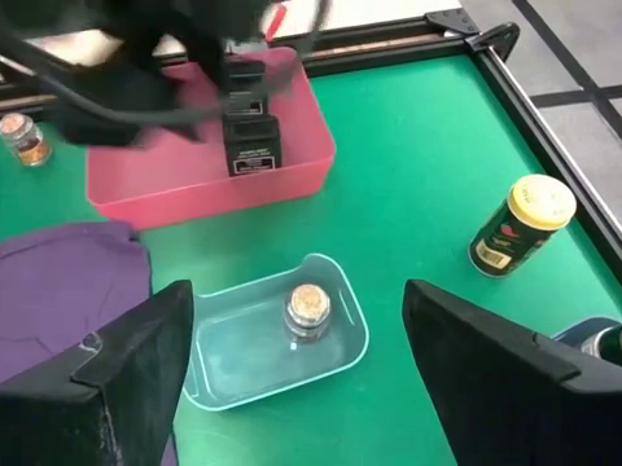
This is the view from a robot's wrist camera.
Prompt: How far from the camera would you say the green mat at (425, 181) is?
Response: Roughly 505 mm from the viewpoint.

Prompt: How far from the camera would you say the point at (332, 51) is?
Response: Roughly 601 mm from the viewpoint.

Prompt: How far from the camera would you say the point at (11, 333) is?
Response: Roughly 381 mm from the viewpoint.

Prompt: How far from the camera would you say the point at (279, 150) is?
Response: Roughly 444 mm from the viewpoint.

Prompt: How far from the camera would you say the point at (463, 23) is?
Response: Roughly 624 mm from the viewpoint.

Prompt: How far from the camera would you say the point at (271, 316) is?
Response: Roughly 407 mm from the viewpoint.

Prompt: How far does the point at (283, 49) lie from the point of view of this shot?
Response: That's 513 mm.

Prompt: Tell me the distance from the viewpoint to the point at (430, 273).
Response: Maybe 445 mm.

